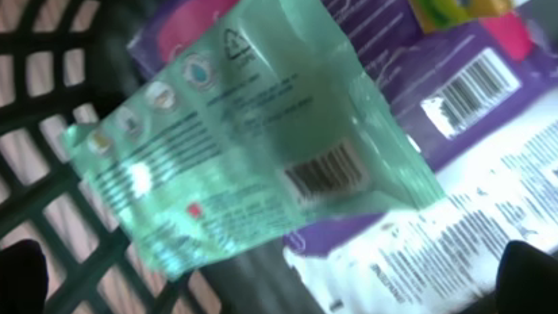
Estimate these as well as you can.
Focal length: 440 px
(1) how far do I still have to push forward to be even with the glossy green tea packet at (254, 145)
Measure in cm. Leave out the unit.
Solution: 6.1
